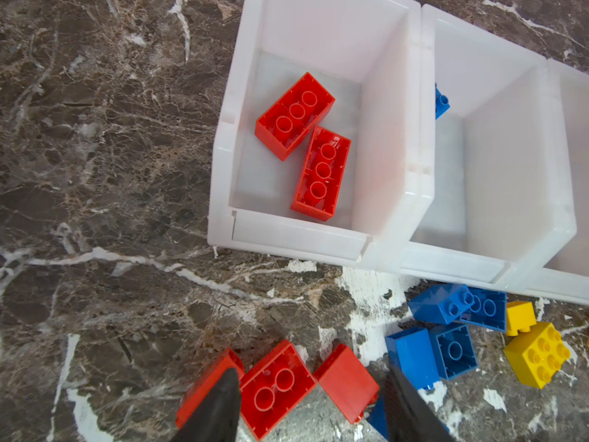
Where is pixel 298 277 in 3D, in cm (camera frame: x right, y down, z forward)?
(0.3, 4.2, 21.9)

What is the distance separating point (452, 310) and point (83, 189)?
27.6 centimetres

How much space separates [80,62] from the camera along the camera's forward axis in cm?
21.8

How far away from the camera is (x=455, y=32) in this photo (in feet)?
0.67

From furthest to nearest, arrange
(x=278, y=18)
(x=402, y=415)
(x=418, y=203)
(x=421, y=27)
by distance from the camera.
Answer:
1. (x=278, y=18)
2. (x=421, y=27)
3. (x=418, y=203)
4. (x=402, y=415)

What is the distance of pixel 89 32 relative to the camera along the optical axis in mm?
224

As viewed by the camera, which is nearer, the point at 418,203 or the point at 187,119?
the point at 418,203

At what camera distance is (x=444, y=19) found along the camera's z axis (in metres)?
0.20

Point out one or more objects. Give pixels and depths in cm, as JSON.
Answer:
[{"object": "red lego", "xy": [276, 385], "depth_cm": 18.1}]

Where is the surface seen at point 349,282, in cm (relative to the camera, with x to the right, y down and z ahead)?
(4.6, 4.8, 22.7)

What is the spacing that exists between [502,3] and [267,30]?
0.34 meters

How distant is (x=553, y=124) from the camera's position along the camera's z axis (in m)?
0.20

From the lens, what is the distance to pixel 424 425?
0.212 feet

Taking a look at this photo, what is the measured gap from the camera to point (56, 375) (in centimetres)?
17.5

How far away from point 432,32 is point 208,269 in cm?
22.8

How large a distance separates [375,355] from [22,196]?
10.66 inches

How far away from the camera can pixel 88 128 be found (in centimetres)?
20.9

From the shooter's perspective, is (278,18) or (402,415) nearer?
(402,415)
